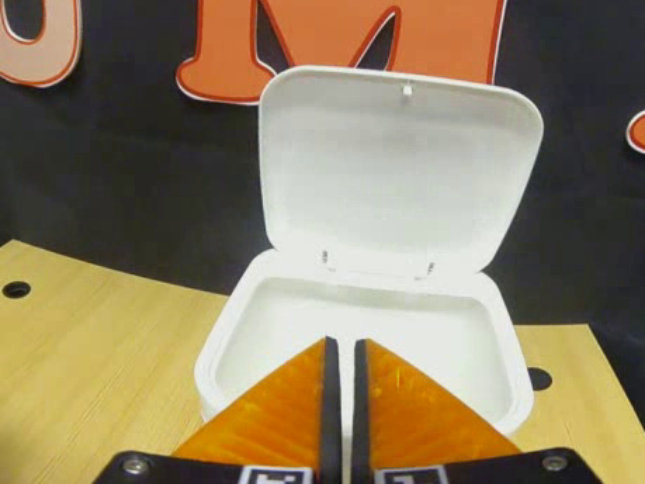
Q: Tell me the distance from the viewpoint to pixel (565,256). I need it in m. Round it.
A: 0.53 m
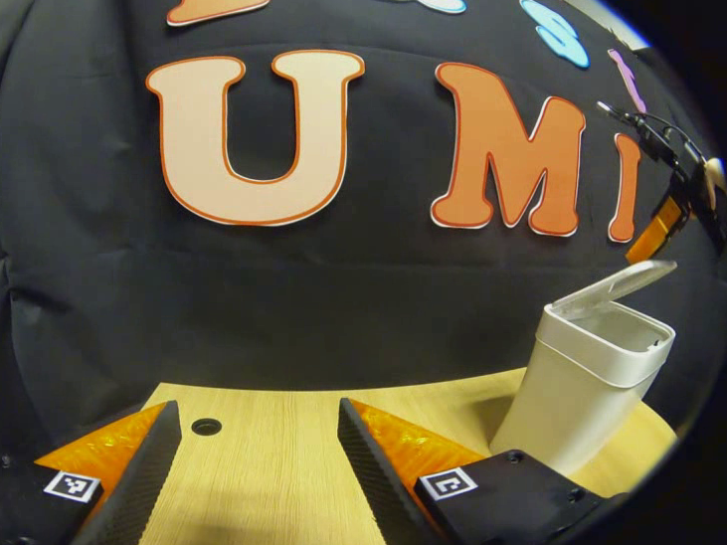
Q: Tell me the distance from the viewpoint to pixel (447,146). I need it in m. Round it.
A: 0.45 m
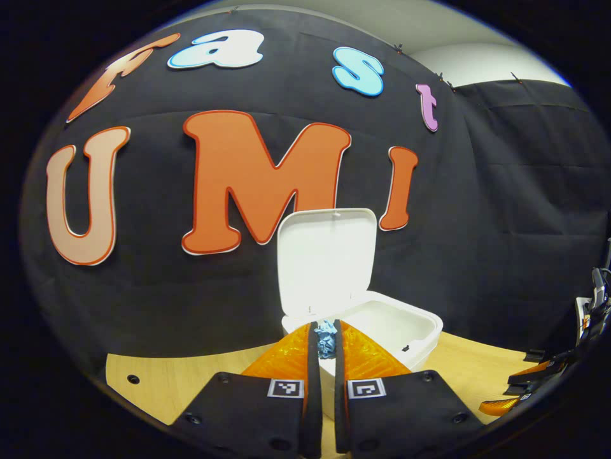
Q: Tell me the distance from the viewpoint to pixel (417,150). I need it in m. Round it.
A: 0.59 m
